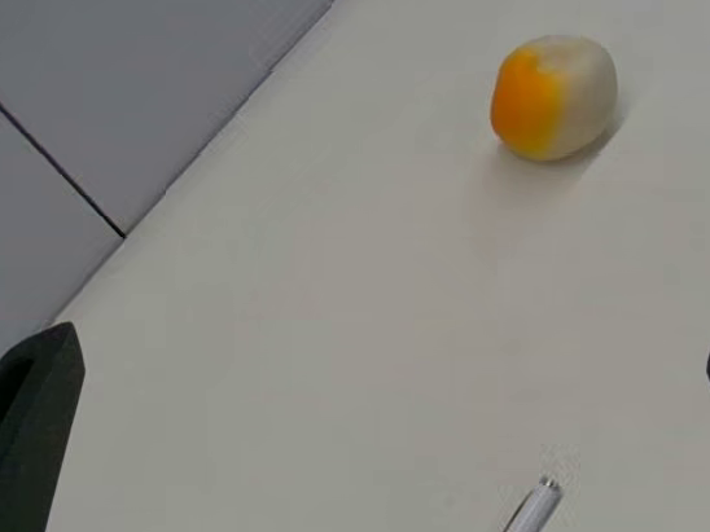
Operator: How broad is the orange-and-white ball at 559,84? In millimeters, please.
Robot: Maybe 59 millimeters.
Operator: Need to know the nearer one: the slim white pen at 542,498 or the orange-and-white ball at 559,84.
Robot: The slim white pen is nearer.
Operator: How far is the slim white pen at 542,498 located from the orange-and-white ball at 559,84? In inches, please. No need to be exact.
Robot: Around 8 inches.
